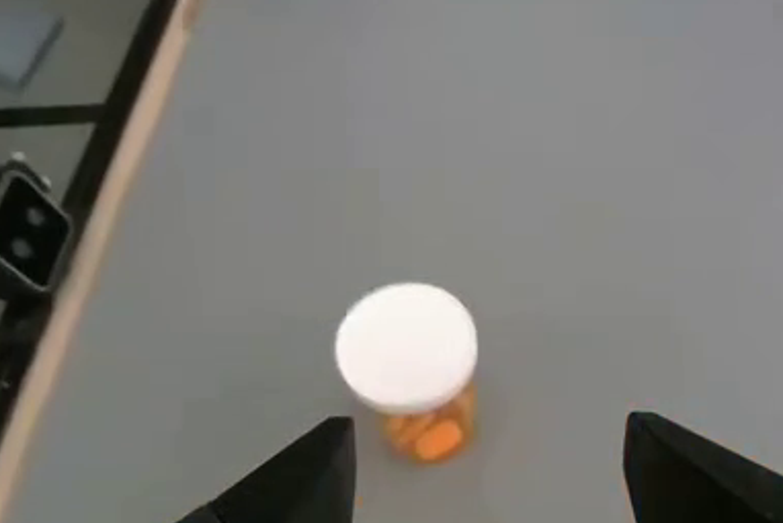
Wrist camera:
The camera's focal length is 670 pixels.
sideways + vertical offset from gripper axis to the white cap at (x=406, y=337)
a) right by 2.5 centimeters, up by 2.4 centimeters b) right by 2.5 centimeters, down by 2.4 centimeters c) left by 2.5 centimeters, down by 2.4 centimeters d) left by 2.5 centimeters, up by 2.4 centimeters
c

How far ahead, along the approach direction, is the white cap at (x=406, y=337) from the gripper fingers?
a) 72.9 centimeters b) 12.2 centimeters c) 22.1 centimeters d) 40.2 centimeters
b

